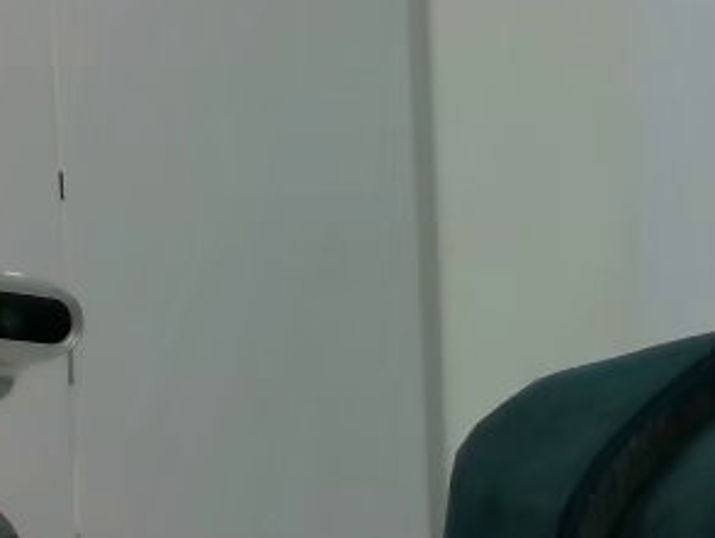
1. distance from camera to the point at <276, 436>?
~1.386 metres
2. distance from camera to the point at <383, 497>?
~1.403 metres
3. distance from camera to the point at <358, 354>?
~1.393 metres
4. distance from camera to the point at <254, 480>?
~1.384 metres
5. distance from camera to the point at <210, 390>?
~1.377 metres
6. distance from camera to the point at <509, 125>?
~1.198 metres
